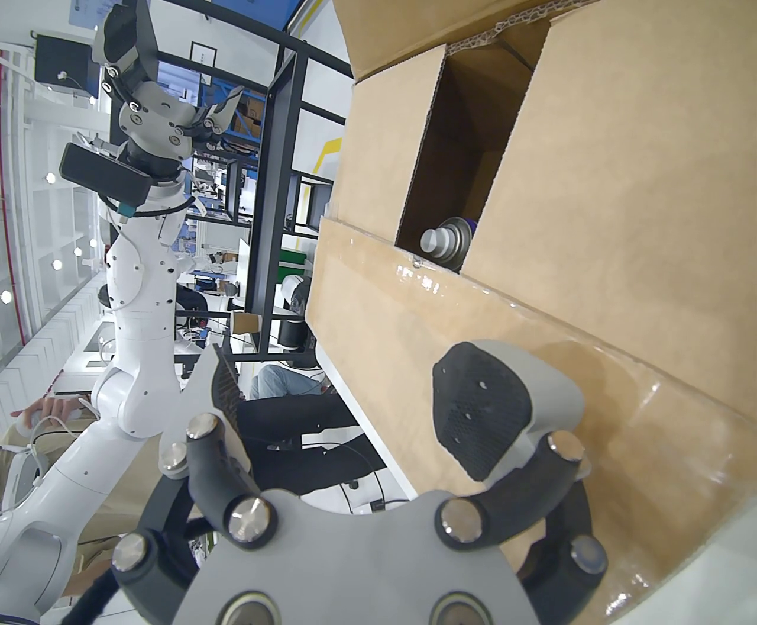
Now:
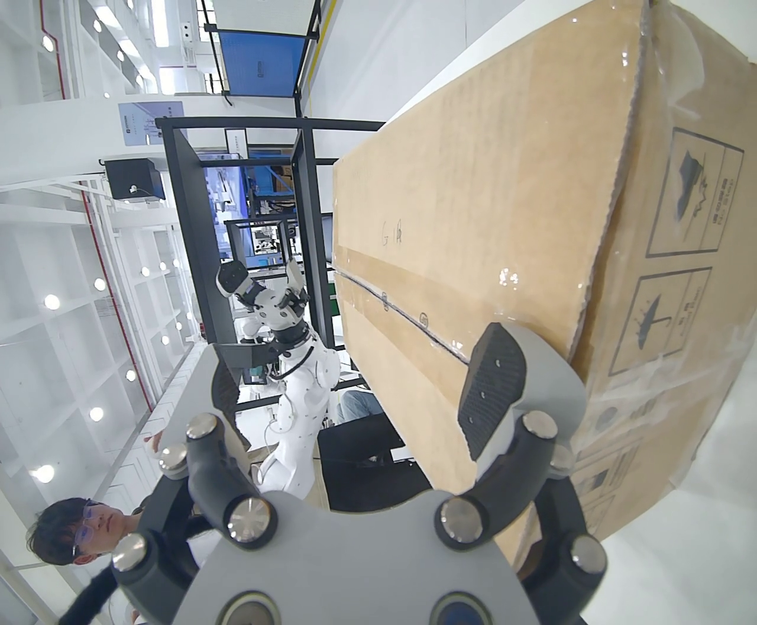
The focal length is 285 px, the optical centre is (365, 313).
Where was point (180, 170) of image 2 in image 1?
hidden
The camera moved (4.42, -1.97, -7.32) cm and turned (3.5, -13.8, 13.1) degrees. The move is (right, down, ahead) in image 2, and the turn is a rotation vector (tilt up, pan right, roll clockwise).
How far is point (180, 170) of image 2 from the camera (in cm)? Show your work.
In image 1: hidden, so can't triangulate
Depth ≈ 69.6 cm
